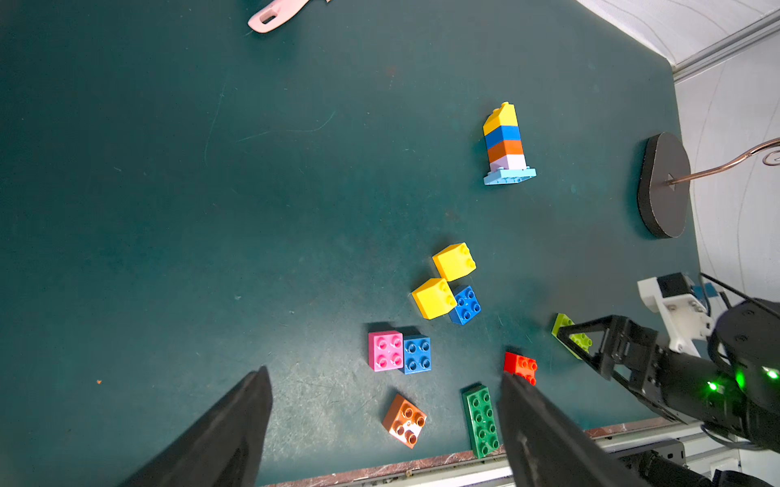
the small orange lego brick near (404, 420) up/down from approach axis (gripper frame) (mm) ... 183 down
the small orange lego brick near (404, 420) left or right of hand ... right
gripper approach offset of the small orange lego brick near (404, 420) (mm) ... 101
